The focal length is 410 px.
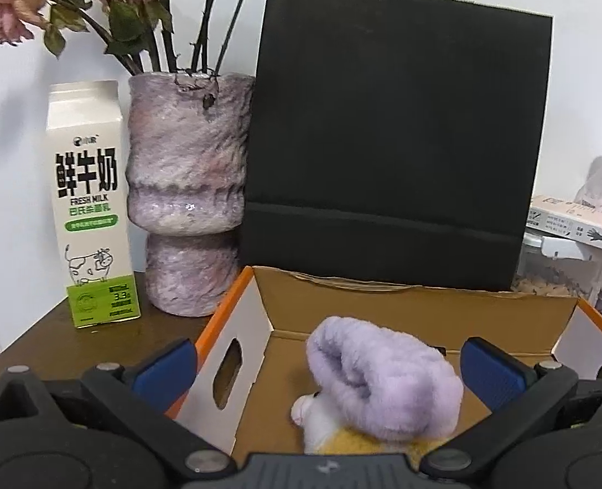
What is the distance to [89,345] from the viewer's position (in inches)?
13.53

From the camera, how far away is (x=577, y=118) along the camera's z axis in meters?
0.390

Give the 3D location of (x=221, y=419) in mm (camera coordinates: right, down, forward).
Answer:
(-53, 113, 248)

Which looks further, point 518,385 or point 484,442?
point 518,385

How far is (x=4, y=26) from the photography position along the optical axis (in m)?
0.221

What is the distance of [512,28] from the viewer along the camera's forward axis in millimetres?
273

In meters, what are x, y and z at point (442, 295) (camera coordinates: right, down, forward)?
(0.126, 0.046, 0.352)

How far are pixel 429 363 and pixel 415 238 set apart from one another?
0.174 m

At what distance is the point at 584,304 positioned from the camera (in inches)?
12.75

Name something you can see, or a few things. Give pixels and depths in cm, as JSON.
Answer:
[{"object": "wooden table", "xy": [55, 341], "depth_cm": 33.9}, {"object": "milk carton", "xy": [95, 208], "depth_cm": 34.1}, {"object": "box", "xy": [243, 341], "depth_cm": 31.2}, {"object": "purple plush", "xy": [382, 385], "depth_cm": 17.7}, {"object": "black paper bag", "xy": [395, 136], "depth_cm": 32.8}]

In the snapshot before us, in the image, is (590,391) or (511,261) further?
(511,261)

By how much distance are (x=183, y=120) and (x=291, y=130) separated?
0.304ft

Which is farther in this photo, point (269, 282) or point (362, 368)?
point (269, 282)

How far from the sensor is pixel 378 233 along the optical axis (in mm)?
353

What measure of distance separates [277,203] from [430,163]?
0.136m

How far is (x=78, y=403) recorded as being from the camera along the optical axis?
84mm

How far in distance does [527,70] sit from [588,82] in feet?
0.606

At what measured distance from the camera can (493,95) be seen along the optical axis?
0.976 feet
